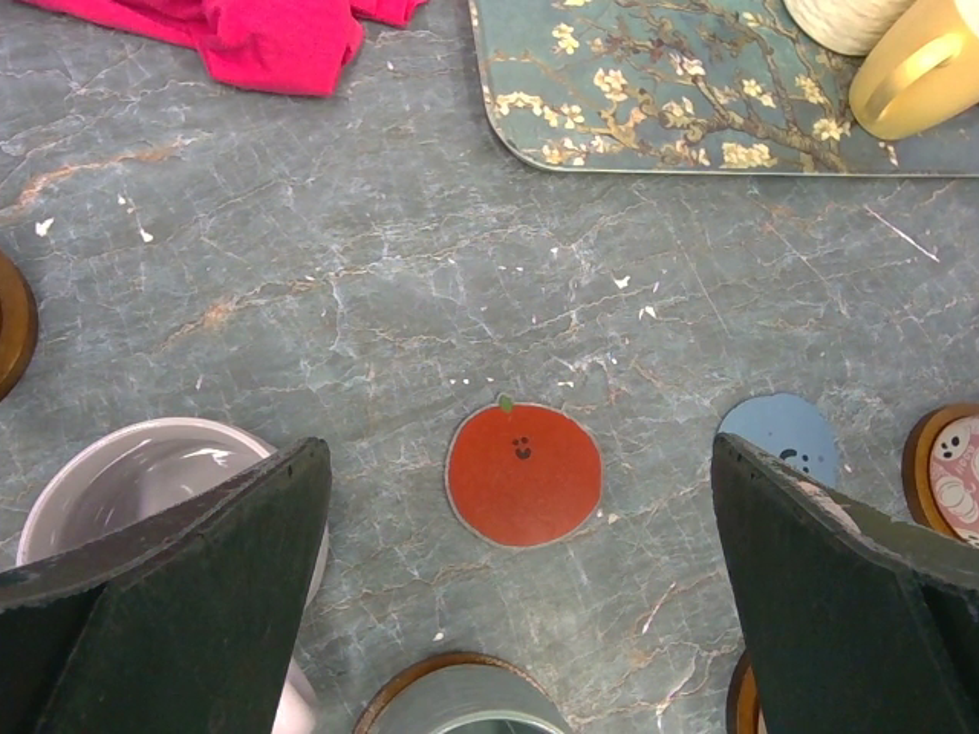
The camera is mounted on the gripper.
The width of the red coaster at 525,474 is 3 inches.
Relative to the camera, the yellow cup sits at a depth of 16 inches.
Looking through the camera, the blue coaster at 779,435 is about 16 inches away.
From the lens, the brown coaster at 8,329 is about 12 inches away.
